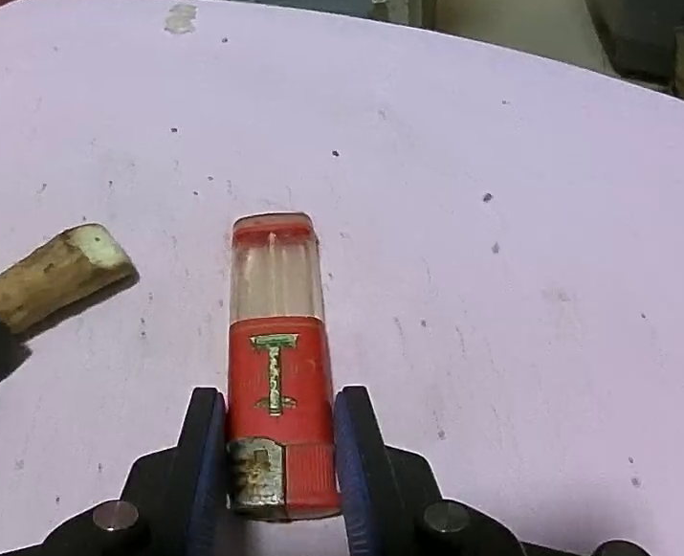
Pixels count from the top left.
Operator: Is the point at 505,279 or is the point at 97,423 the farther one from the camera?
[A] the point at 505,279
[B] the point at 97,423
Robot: [A] the point at 505,279
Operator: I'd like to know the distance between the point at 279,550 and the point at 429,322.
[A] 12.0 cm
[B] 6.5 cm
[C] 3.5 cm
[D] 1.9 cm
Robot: [B] 6.5 cm
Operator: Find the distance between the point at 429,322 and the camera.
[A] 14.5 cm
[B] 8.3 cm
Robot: [A] 14.5 cm
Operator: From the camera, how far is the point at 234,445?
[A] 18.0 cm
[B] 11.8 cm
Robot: [B] 11.8 cm
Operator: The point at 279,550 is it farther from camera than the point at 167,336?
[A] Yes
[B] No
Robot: [B] No
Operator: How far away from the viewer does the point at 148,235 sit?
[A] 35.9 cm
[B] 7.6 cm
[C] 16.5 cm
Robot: [C] 16.5 cm
